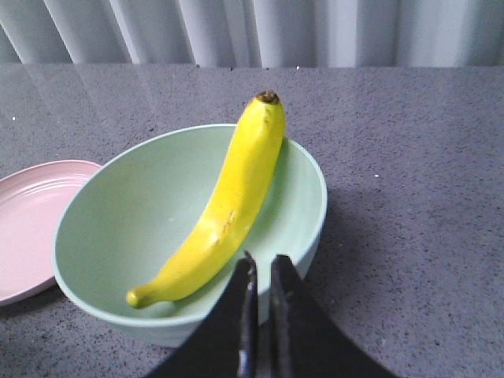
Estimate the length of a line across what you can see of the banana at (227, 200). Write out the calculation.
True size ~ 17.1 cm
Endpoints: (164, 300), (283, 113)
Size in pixels = sqrt((283 - 164)**2 + (300 - 113)**2) = 222 px
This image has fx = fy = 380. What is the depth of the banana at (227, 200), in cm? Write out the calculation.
Depth = focal length * true size / size in pixels = 380 * 17.1 / 222 = 29.3 cm
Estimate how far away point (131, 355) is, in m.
0.297
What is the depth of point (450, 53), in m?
0.551
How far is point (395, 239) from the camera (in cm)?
34.2
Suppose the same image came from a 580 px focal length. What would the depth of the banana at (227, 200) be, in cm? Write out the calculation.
Depth = focal length * true size / size in pixels = 580 * 17.1 / 222 = 44.7 cm
